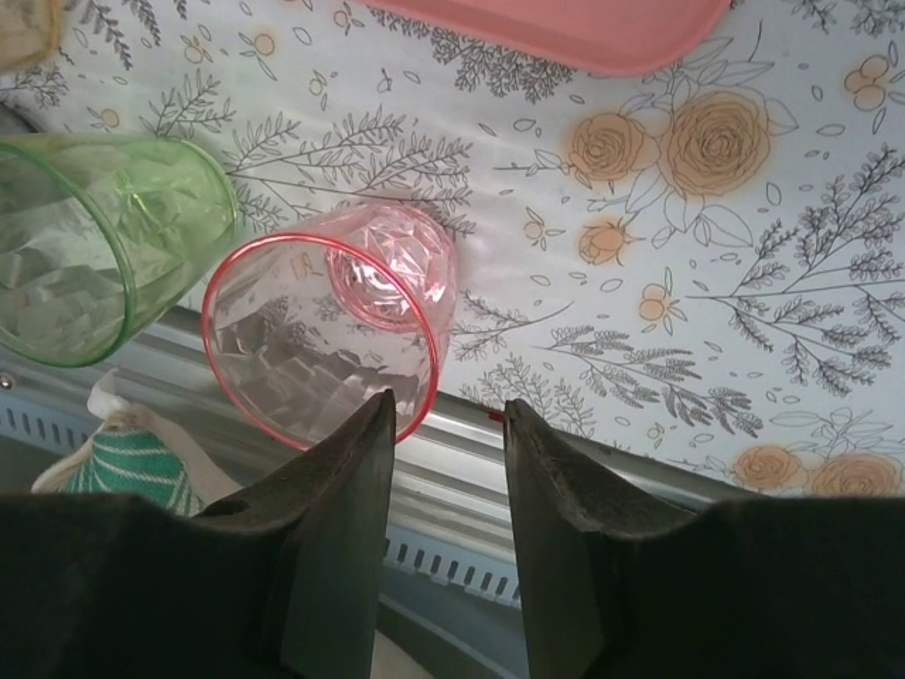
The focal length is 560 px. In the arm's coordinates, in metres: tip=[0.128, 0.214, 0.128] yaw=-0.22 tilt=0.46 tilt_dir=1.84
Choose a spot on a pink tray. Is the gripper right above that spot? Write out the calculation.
Pink tray: at (604, 36)
Spot straight below the gripper: (511, 266)
Gap right in the picture ≈ 0.029 m
Gap up in the picture ≈ 0.093 m
Picture right, in the arm's axes = (cos(yaw), sin(yaw)) = (cos(-0.22), sin(-0.22)) = (0.976, -0.218)
Picture up, in the arm's axes = (-sin(yaw), cos(yaw)) = (0.218, 0.976)
Move = gap right · picture right + gap up · picture up = 0.029 · (0.976, -0.218) + 0.093 · (0.218, 0.976) = (0.049, 0.084) m
Goal = tip + move = (0.128, 0.214) + (0.049, 0.084) = (0.177, 0.298) m
Length of the move = √(0.049² + 0.084²) = 0.097 m
Lined up (within 0.02 m)? 0.097 ≥ 0.02, so no
